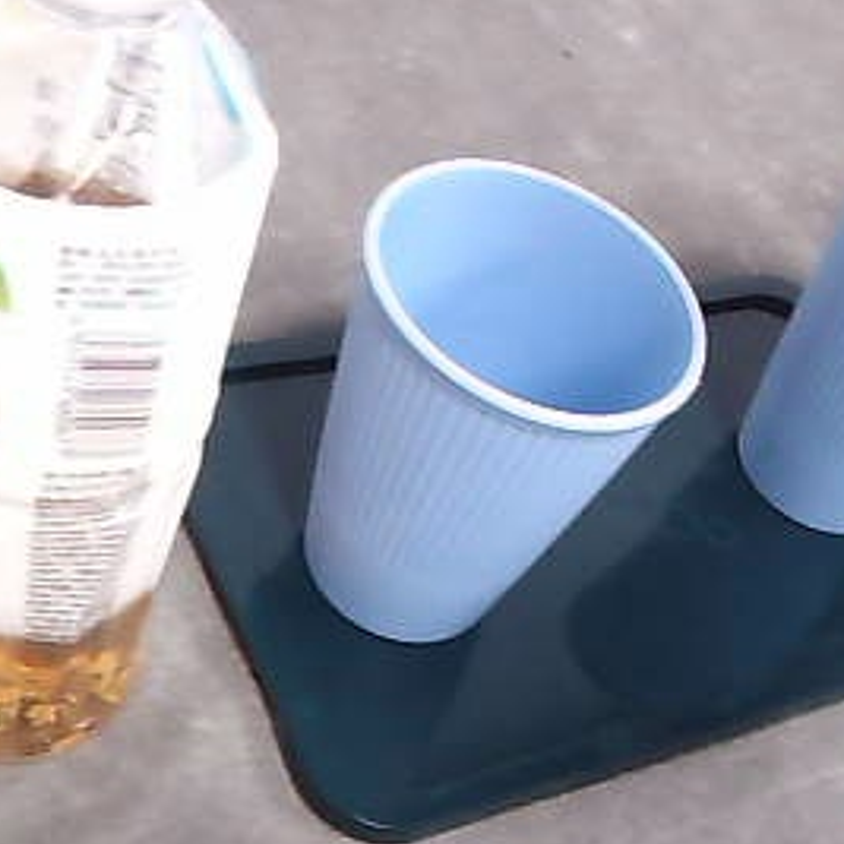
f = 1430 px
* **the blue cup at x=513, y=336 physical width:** 7.2cm
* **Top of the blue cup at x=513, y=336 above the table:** 11.0cm
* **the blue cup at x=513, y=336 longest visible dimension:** 11.8cm
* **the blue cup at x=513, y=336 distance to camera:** 37.4cm
